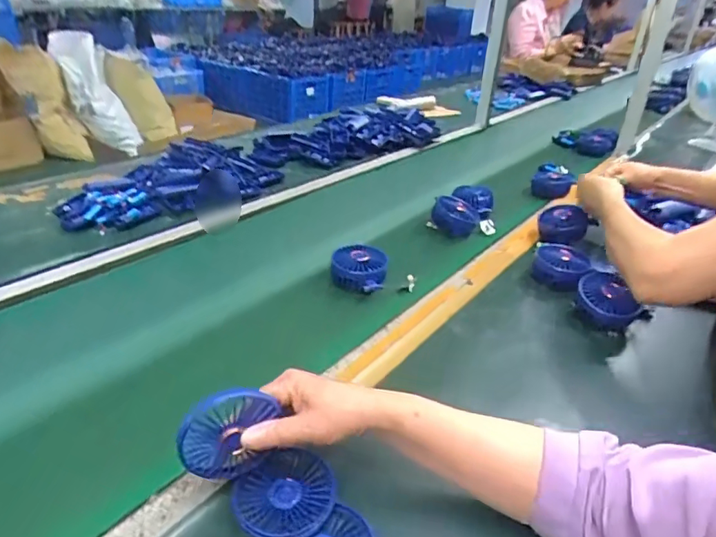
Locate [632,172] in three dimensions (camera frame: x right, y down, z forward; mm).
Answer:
(499, -175, 924)

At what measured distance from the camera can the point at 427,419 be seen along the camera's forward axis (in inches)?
17.00

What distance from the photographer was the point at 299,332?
0.736 meters

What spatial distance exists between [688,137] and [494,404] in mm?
1484

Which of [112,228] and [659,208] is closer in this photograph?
[112,228]

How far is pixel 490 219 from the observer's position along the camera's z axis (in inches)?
38.58

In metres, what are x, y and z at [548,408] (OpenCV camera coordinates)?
(0.259, 0.191, 0.689)

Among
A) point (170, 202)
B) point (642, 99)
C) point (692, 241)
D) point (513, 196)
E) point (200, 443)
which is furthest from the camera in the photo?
point (642, 99)

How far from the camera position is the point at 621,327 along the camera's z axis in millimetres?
716

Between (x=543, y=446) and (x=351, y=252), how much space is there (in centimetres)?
42.9

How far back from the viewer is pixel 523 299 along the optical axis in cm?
75.4

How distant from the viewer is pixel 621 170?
0.914 m

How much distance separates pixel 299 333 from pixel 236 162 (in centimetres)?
54.1

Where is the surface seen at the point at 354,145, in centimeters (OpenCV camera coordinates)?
(-1.0, -31.0, 128.4)

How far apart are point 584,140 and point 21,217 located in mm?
1408

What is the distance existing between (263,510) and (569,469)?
0.257 meters

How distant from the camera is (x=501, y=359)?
69.1 cm

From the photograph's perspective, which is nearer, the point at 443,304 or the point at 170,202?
the point at 443,304

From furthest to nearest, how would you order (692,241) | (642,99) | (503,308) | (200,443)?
(642,99), (503,308), (692,241), (200,443)

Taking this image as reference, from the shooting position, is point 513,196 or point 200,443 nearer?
point 200,443

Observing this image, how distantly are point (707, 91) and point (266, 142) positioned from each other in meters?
1.198

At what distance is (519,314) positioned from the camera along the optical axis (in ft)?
2.365

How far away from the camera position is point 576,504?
15.95 inches
